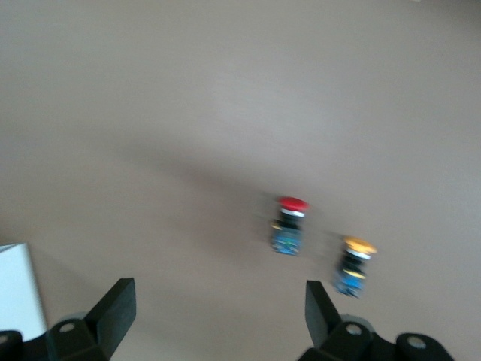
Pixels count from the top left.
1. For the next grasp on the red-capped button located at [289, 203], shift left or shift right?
right
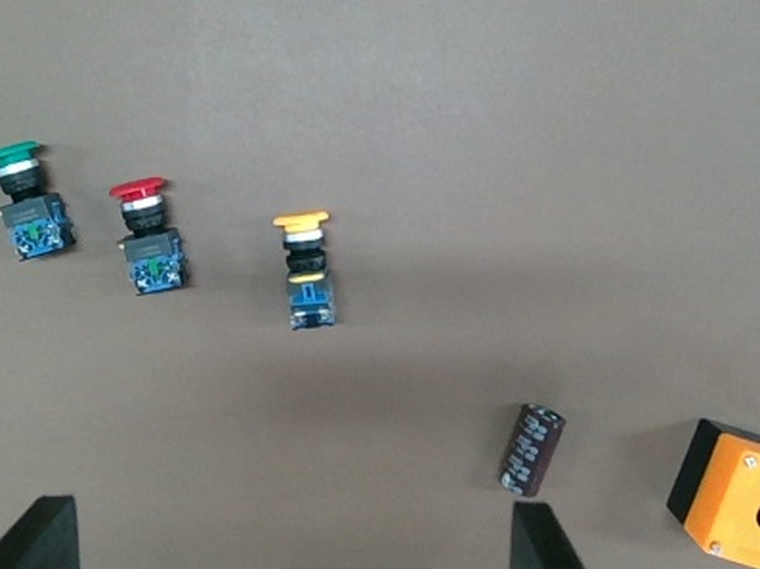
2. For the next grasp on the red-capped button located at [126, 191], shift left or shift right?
left
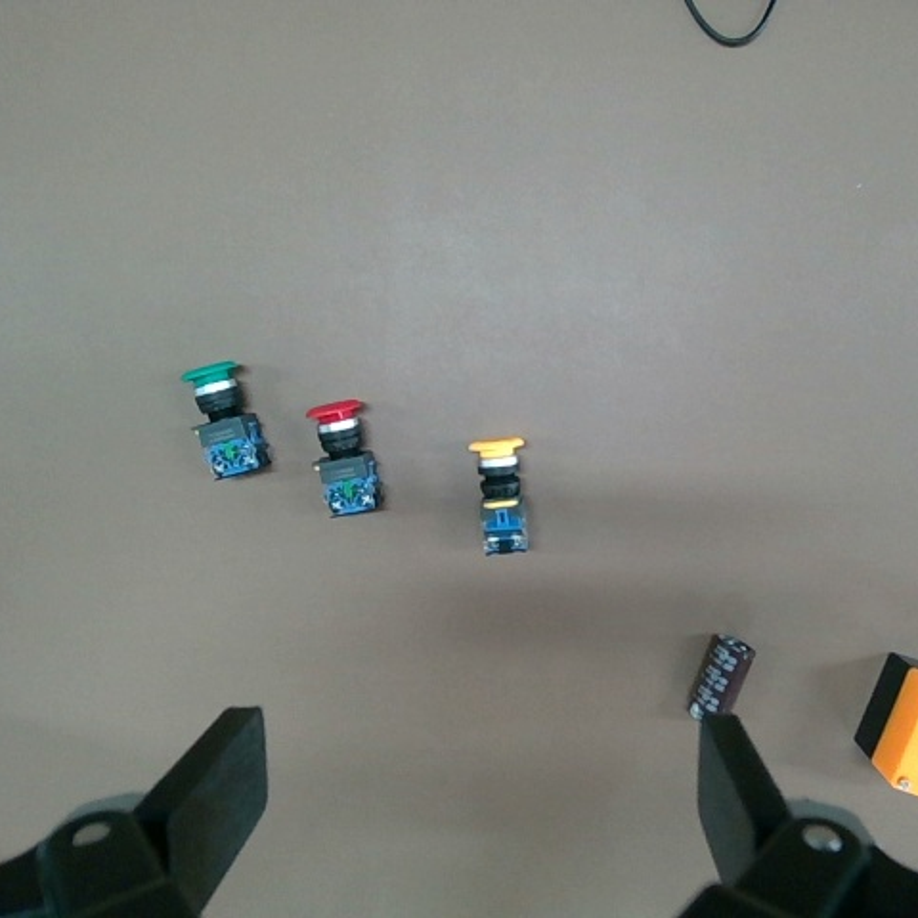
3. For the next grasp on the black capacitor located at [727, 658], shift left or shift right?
right
